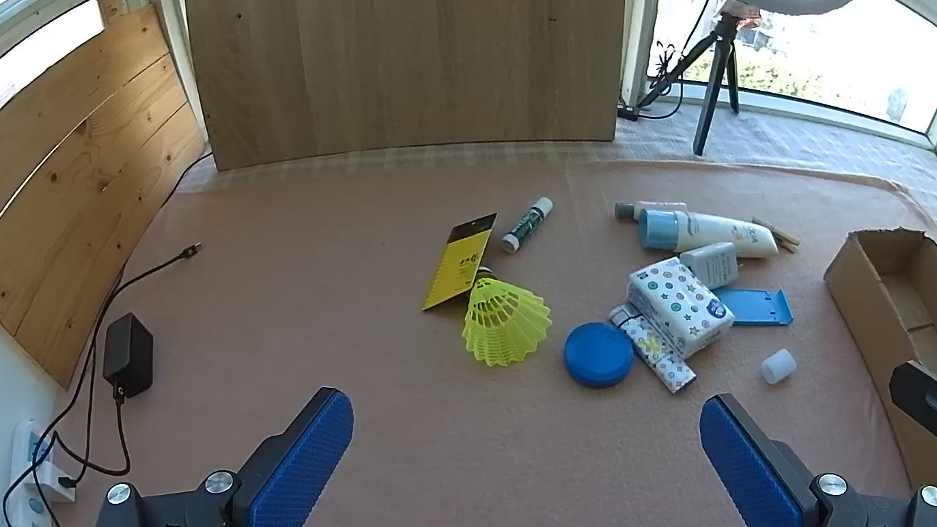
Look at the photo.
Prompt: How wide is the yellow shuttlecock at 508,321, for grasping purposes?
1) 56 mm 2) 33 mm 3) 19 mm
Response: 1)

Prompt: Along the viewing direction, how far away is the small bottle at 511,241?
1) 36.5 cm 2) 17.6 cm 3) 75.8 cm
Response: 1)

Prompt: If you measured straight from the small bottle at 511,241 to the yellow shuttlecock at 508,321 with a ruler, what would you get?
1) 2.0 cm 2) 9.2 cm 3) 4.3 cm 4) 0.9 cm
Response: 2)

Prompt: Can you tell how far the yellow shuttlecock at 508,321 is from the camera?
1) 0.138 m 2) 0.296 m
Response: 2)

